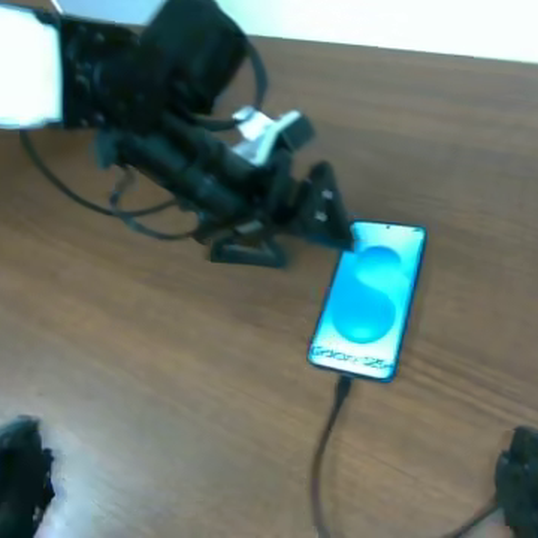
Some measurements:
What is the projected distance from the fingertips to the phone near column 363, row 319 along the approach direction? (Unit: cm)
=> 30.5
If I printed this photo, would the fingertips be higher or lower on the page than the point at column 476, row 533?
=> higher
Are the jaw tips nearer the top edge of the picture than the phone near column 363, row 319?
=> no
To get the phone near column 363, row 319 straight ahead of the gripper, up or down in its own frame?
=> down
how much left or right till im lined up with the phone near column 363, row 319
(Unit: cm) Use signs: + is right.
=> 7.4
